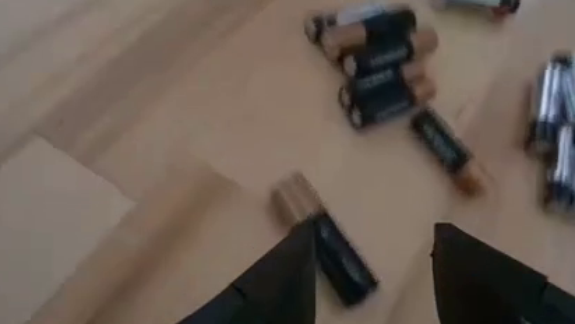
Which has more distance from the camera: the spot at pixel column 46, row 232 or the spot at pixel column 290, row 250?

The spot at pixel column 46, row 232.

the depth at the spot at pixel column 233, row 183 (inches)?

6.5 in.

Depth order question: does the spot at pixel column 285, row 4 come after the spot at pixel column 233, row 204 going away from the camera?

Yep.

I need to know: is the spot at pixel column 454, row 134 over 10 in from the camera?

Nope.

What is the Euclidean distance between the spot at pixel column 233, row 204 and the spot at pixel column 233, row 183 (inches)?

0.3 in.

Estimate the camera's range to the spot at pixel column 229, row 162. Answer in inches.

6.7 in.

